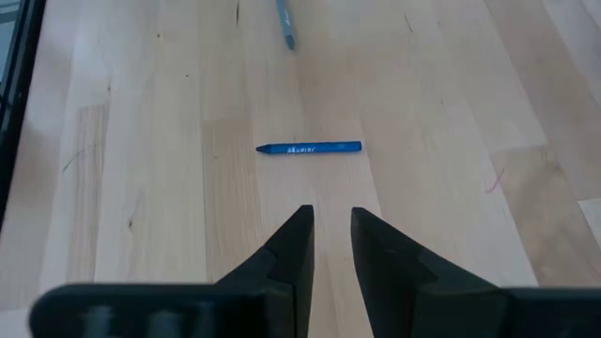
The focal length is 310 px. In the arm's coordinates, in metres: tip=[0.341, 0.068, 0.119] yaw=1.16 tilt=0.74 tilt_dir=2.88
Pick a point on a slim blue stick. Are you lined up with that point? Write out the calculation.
Slim blue stick: at (310, 148)
Spot straight below the gripper: (334, 252)
Error right in the image ≈ -0.017 m
Error up in the image ≈ 0.083 m
Image right, in the arm's axes = (cos(yaw), sin(yaw)) = (cos(1.16), sin(1.16)) = (0.399, 0.917)
Image up, in the arm's axes = (-sin(yaw), cos(yaw)) = (-0.917, 0.399)
Move = error right × image right + error up × image up = -0.017 × (0.399, 0.917) + 0.083 × (-0.917, 0.399) = (-0.083, 0.018) m
Goal = tip + move = (0.341, 0.068) + (-0.083, 0.018) = (0.258, 0.086) m
Distance to move = √((-0.083)² + 0.018²) = 0.085 m
Lined up (within 0.02 m)? 0.085 ≥ 0.02, so no
